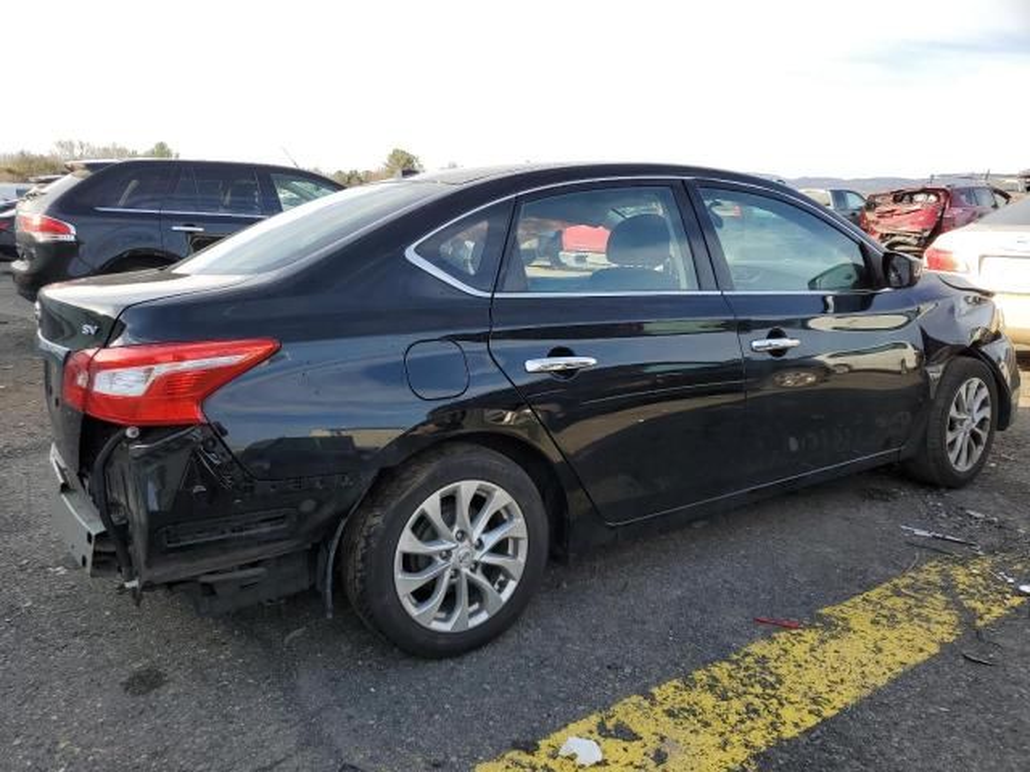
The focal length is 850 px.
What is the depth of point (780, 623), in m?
3.039
